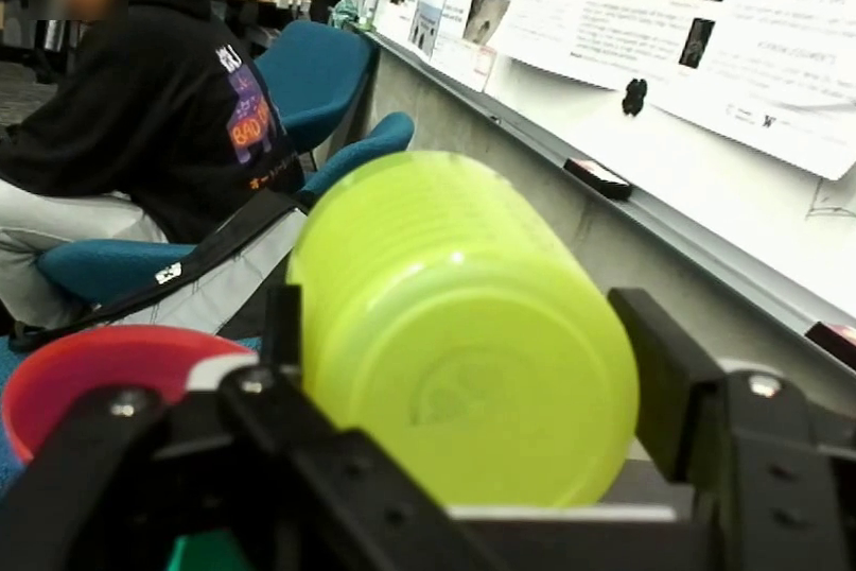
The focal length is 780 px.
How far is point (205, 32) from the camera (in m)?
1.46
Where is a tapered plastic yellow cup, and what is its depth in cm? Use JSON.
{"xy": [465, 338], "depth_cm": 13.9}
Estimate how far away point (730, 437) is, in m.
0.10
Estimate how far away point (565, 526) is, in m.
0.09
